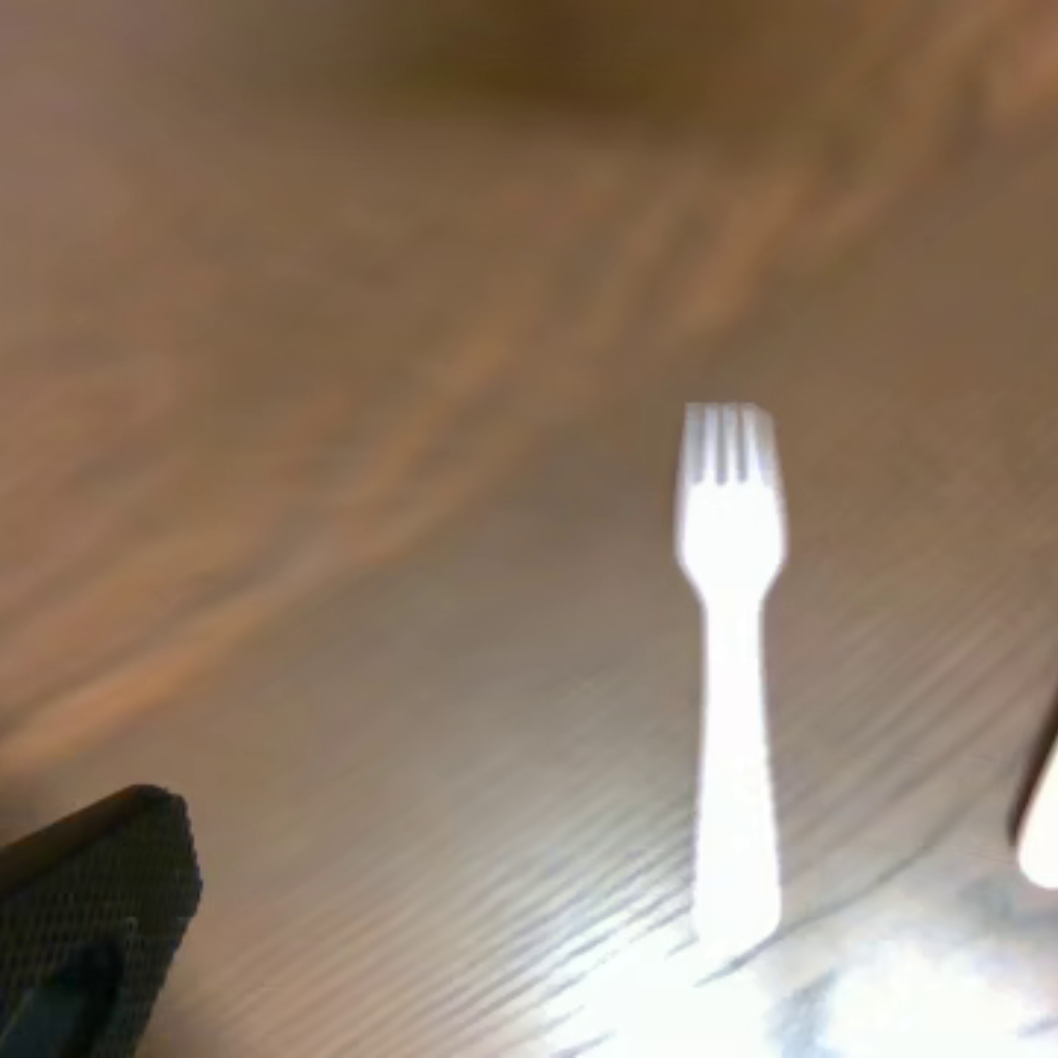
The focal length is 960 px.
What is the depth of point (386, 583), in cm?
27.9
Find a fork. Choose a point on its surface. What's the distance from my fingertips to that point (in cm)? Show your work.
Where the fingertips would meet: pixel (630, 875), depth ≈ 9.5 cm
Fork: pixel (730, 489), depth ≈ 27.2 cm
Ahead = object depth - fingertip depth = 27.2 - 9.5 = 17.7 cm
Right of the fingertips ≈ 2.8 cm
Down from the fingertips ≈ -4.5 cm
Total distance = sqrt(ahead^2 + right^2 + down^2) = sqrt(17.7^2 + 2.8^2 + (-4.5)^2) = 18.5 cm
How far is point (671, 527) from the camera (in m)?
0.274
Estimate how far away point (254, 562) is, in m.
0.281
